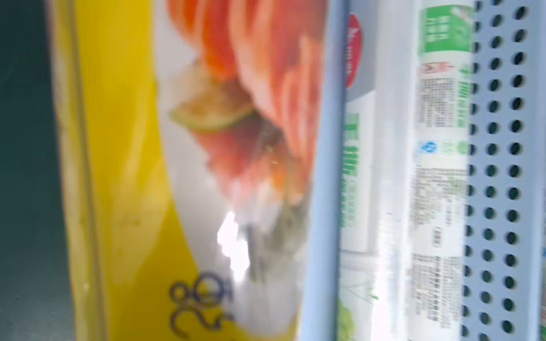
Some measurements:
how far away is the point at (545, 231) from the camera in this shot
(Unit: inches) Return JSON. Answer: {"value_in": 15.4}
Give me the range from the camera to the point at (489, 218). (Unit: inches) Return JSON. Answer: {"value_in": 12.4}
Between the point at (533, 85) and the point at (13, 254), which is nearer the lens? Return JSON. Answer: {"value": "point at (13, 254)"}
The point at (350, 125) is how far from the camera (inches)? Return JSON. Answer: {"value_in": 11.6}
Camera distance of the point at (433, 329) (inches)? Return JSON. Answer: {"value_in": 11.9}
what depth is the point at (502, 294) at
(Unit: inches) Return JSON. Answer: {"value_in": 12.1}
